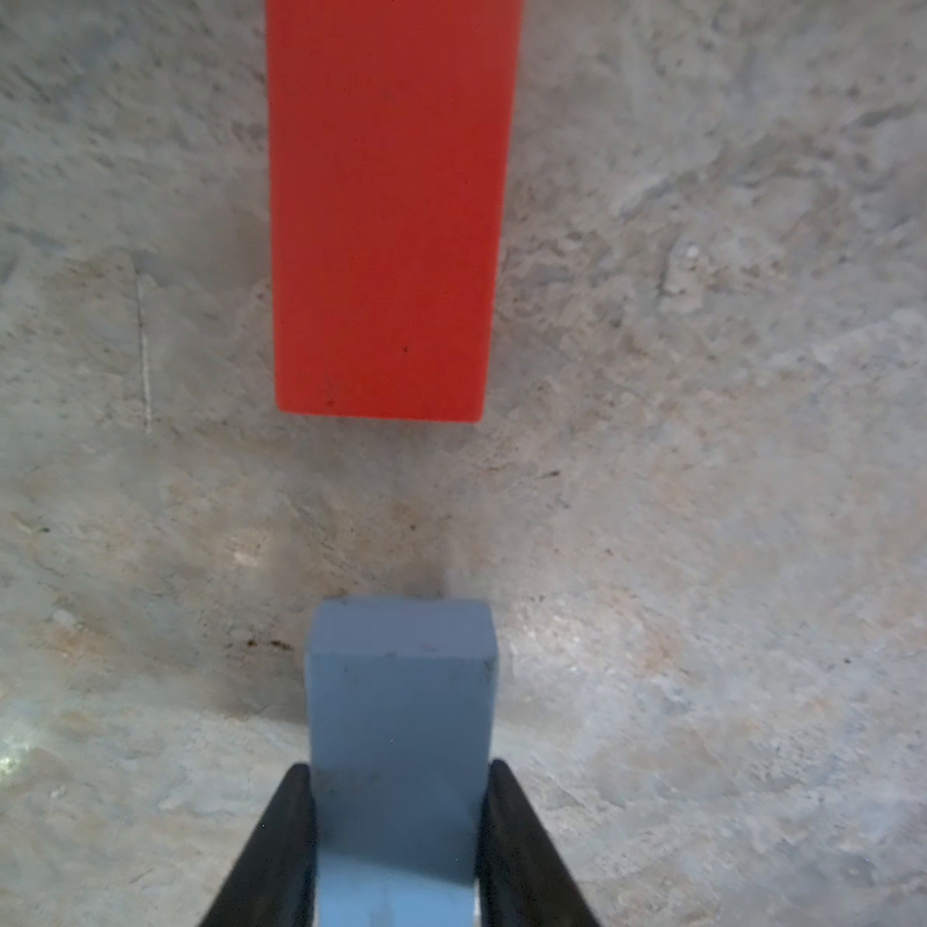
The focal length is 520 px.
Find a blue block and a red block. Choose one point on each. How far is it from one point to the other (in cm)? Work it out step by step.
Blue block: pixel (409, 725), depth ≈ 7.7 cm
Red block: pixel (352, 159), depth ≈ 6.5 cm
Offset across the image ≈ 7.2 cm
Depth offset = 7.7 − 6.5 = 1.2 cm
Total distance = √(offset across the image² + depth offset²) = √(7.2² + 1.2²) = 7.3 cm
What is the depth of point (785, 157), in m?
0.073
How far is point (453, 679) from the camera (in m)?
0.075
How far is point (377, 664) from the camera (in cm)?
7.5
